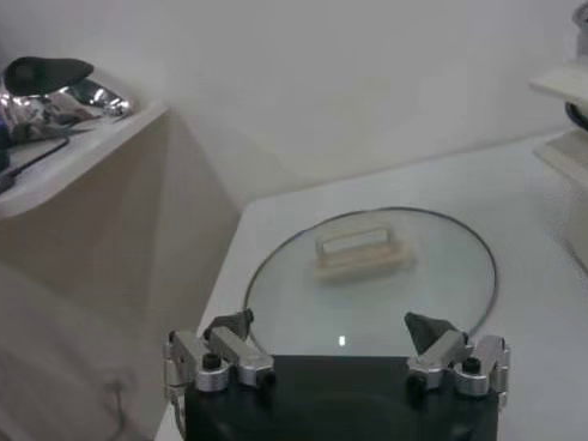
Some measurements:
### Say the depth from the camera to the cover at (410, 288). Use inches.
16.3 inches

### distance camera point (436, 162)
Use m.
0.624 meters

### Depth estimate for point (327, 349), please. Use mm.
381 millimeters

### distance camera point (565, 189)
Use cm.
46.8 centimeters

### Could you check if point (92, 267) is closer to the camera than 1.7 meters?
yes

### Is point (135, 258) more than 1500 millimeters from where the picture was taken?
no

